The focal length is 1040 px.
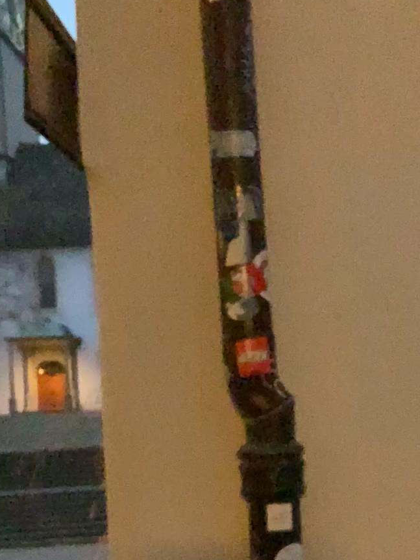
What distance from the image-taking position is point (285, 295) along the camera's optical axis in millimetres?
2061

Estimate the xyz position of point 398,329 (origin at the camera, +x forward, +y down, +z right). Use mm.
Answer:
(2047, 97, 372)

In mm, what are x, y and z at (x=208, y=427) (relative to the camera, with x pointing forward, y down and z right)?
(2013, 285, -5)

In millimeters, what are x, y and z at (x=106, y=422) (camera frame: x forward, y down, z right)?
(2093, 285, -209)

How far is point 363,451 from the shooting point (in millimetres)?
2023

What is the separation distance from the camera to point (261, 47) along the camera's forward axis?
2119mm

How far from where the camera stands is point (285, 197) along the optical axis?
6.85ft

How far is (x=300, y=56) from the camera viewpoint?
2.12 meters

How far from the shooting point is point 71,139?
2134 mm

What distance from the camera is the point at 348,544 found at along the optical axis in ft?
6.57

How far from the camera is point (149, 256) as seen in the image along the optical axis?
2090 millimetres

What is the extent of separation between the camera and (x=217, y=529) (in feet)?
6.57
